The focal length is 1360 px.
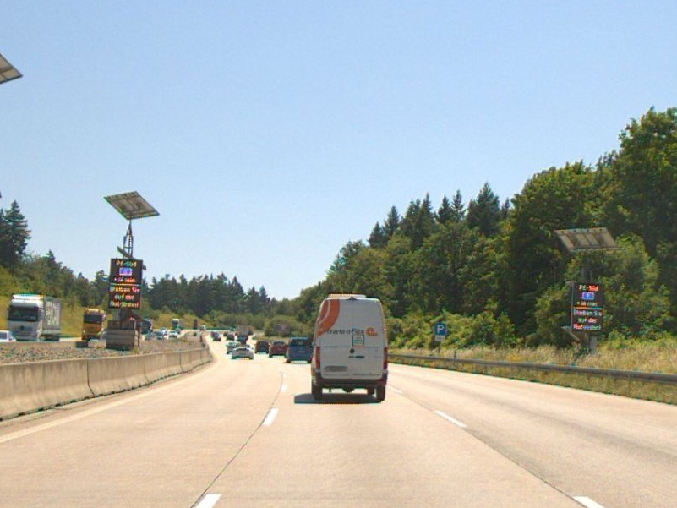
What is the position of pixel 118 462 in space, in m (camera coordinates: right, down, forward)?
(-2.83, 2.56, 17.53)

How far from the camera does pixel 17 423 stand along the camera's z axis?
26.0 meters

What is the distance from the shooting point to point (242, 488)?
14436 millimetres

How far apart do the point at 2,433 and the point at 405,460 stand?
856cm

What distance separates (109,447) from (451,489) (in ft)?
23.5

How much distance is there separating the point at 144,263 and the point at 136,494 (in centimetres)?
4603

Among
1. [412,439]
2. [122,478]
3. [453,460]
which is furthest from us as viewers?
[412,439]

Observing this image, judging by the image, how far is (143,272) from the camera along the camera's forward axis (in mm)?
59554

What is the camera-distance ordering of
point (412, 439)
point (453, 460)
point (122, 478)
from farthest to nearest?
point (412, 439) → point (453, 460) → point (122, 478)

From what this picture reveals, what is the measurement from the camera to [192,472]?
52.9 ft

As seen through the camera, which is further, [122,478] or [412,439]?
[412,439]

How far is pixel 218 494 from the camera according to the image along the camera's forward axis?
13778 millimetres

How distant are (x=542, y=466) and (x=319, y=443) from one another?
4.87 meters

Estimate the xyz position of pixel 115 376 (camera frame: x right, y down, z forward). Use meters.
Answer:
(-6.66, 3.51, 40.90)

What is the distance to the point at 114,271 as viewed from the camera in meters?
59.4

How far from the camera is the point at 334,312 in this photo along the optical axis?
113 ft

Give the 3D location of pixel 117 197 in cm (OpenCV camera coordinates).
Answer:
(-974, -234, 6054)

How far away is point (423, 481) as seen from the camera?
1529cm

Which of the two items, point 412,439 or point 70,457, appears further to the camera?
point 412,439

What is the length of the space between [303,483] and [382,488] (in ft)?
3.52

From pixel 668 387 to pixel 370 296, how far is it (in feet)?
30.2

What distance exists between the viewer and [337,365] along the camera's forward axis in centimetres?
3430
